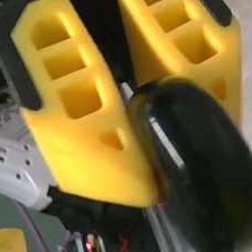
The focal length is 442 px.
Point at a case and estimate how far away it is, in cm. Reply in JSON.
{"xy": [203, 169], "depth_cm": 9.6}
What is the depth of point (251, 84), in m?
0.602
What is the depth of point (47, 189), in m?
0.479
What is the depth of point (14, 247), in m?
0.085
